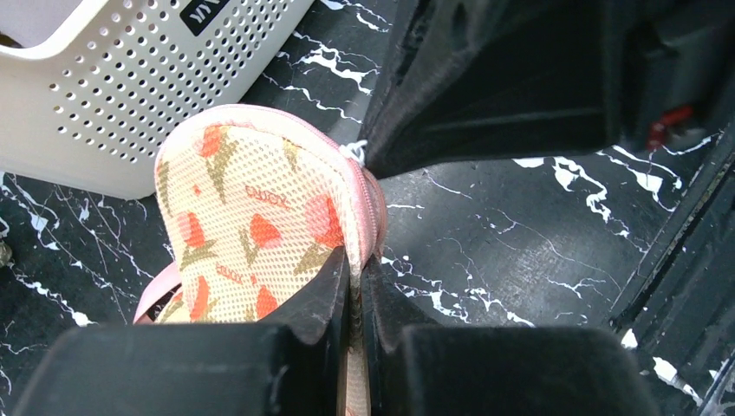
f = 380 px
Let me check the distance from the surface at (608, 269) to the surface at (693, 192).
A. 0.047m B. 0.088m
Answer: B
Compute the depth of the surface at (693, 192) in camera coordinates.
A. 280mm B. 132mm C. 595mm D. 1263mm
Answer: A
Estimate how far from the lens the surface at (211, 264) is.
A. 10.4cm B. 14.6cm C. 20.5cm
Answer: C
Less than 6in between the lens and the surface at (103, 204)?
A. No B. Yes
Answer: A
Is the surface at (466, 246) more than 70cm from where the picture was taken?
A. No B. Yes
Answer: A
